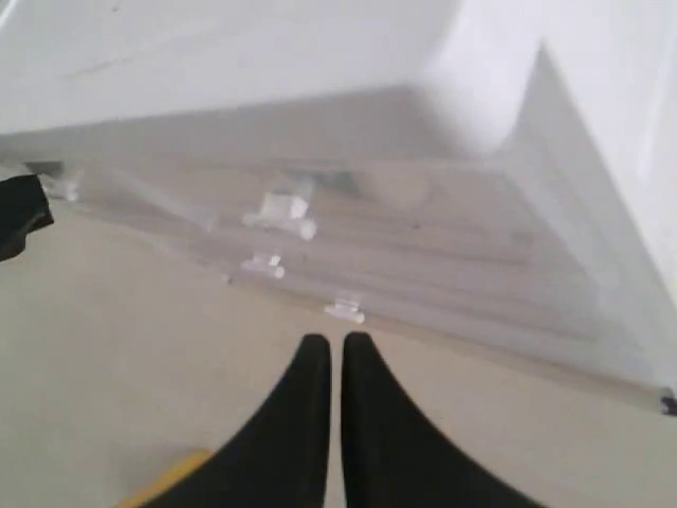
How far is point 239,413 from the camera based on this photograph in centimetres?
38.9

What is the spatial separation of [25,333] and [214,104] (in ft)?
2.347

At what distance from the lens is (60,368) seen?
0.582 m

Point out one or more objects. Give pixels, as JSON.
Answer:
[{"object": "sponge", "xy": [168, 476]}]

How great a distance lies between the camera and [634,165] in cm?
12.3

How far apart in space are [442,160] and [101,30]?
0.137 m

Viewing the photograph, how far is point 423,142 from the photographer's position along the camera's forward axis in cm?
7.4

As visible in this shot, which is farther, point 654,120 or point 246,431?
point 654,120

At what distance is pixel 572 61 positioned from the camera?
9.2cm

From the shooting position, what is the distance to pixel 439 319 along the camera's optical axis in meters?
0.255

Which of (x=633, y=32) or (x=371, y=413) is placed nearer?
(x=371, y=413)

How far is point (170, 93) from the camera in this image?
109 millimetres

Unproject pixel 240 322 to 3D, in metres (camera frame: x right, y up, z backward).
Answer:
(-0.080, -0.075, -0.435)

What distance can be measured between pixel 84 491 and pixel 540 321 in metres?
0.444

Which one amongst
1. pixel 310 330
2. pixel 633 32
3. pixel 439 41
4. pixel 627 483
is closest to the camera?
pixel 439 41

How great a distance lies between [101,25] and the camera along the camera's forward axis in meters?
0.169

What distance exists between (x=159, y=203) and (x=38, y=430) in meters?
0.457

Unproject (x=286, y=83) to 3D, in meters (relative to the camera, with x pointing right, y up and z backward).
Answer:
(-0.008, 0.023, -0.082)
